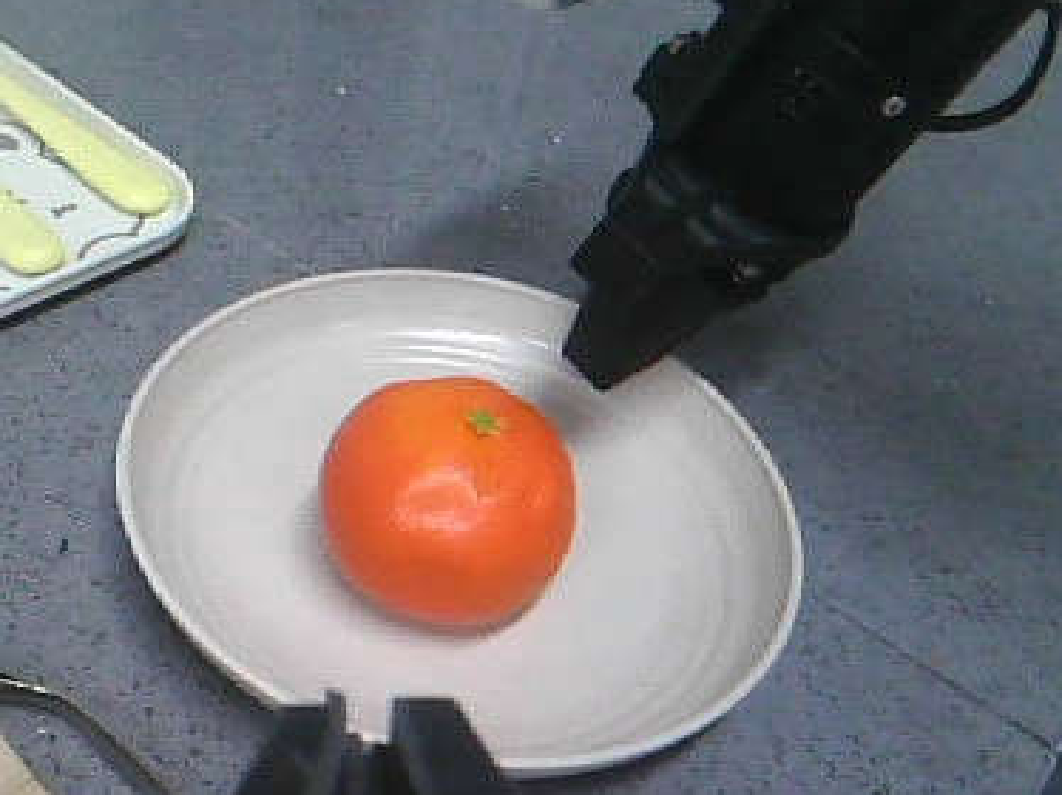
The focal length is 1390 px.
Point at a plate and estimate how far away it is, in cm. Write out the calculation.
Position in the image: (668, 609)
Edge pixels: (124, 433), (799, 598)
Span in pixels = √((799 - 124)² + (598 - 433)²) = 695 px
Physical span ≈ 19.7 cm
Depth = focal length × physical span / span in pixels = 1390 × 19.7 / 695 = 39.4 cm
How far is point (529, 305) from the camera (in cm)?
47.1
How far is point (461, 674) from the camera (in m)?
0.385
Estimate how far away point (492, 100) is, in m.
0.625
